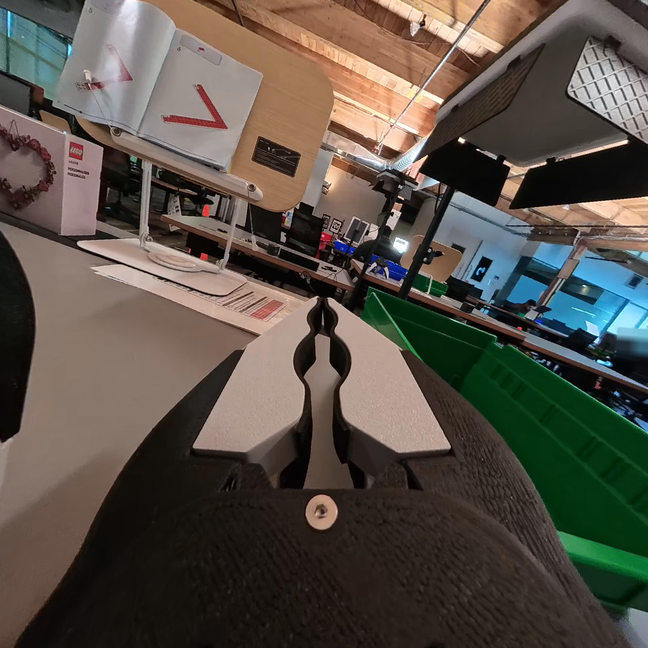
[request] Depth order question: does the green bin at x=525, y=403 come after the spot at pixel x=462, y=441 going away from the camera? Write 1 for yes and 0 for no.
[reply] 1
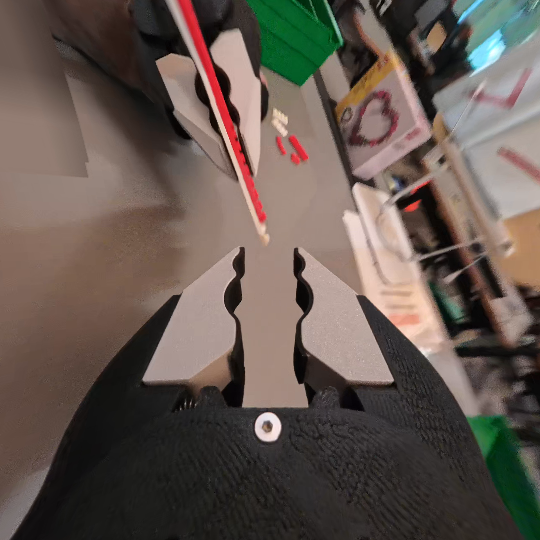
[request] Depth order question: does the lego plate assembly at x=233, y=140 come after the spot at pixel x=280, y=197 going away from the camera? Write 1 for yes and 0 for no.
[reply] 0
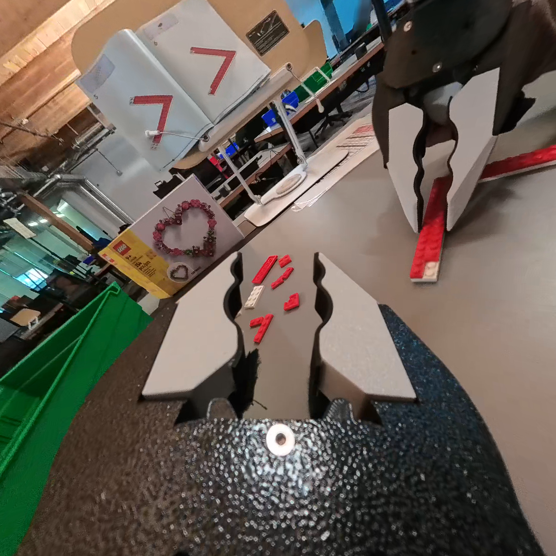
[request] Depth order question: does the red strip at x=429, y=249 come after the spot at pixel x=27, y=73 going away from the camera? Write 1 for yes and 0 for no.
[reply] 0
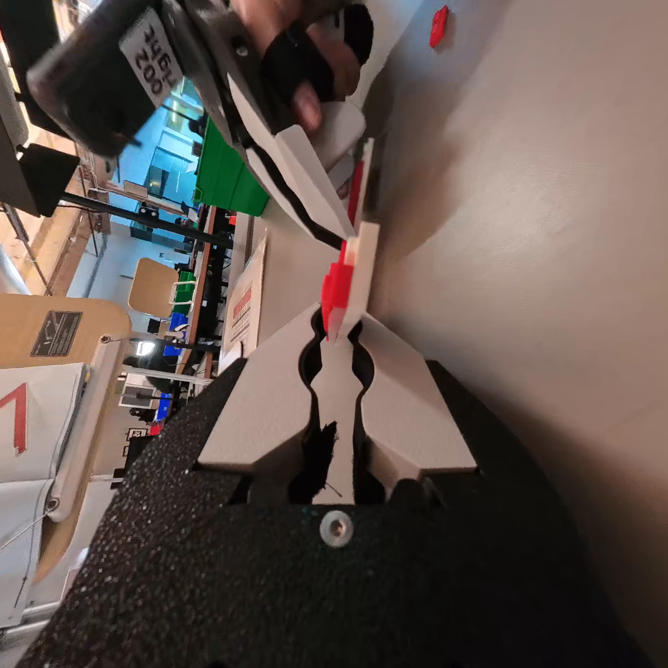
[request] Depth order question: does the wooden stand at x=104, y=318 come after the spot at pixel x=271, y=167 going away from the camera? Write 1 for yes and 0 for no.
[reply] 1
